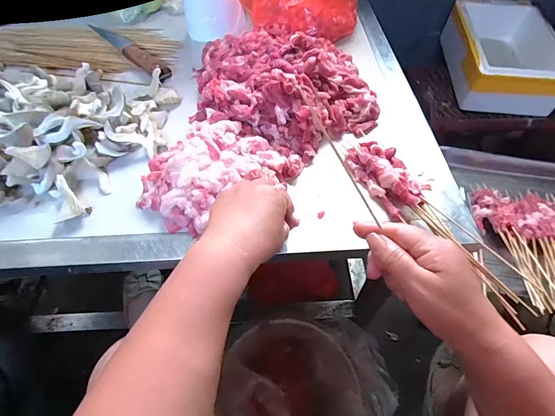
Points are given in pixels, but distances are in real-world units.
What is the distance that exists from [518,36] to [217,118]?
3.313 feet

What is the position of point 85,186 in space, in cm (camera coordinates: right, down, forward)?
(-25.8, -2.9, 44.6)

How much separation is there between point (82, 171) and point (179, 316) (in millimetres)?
304

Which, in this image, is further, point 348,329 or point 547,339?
point 348,329

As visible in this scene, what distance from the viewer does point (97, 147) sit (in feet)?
1.52

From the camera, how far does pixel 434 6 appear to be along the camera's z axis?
0.98m

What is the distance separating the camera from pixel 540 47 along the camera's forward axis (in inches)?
35.10

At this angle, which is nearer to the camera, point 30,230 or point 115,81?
point 30,230

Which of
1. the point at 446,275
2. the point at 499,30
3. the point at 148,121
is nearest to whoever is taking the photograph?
the point at 446,275

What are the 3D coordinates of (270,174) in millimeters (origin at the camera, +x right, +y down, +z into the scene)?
(-9, -44, 442)

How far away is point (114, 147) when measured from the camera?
1.533 ft

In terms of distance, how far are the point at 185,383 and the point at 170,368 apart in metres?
0.01

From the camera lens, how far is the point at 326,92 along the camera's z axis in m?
0.50

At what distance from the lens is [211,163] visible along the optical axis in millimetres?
419

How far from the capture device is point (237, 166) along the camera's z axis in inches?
17.02

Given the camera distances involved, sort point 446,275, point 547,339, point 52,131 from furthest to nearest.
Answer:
point 52,131 → point 547,339 → point 446,275

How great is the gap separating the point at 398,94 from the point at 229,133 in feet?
1.10

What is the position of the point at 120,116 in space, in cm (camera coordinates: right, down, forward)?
(-22.9, -13.4, 48.7)

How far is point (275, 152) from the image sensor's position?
0.46 metres

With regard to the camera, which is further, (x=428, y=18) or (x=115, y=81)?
(x=428, y=18)

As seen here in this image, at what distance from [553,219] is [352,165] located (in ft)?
1.46

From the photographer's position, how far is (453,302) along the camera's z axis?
26.2 cm

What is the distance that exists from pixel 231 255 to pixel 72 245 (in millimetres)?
232
